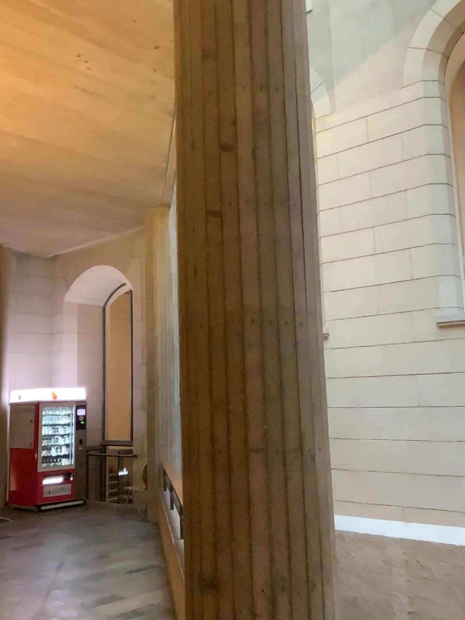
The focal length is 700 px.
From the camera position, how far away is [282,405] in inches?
93.0

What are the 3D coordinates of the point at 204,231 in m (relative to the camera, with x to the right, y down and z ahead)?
(-0.10, -0.28, 2.51)

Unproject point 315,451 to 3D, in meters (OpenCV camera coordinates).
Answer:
(0.29, 0.48, 2.43)

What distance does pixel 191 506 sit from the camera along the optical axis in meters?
2.43

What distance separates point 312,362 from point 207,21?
52.8 inches

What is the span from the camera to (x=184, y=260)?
8.32ft

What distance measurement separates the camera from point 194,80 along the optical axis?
8.68ft

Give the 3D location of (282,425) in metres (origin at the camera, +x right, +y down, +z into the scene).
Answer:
(0.17, 0.38, 2.35)

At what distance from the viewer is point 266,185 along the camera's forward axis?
246 cm

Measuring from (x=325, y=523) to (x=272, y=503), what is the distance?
0.24m

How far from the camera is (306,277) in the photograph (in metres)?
2.50

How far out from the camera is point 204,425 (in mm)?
2411

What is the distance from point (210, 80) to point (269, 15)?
33 cm

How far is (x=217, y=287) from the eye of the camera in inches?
96.4

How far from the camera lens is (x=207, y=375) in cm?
243
